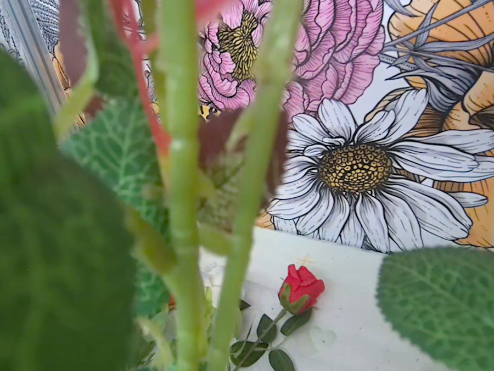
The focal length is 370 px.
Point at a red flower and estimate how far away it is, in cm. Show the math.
Pixel: (300, 289)
Edges: (286, 309), (310, 272)
Apparent size = √((310 - 286)² + (309 - 272)²) = 44 px
True size ≈ 5.8 cm
Distance = focal length × true size / apparent size = 370 × 5.8 / 44 = 48.8 cm
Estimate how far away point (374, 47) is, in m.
0.46
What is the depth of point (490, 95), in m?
0.41
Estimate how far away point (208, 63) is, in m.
0.58
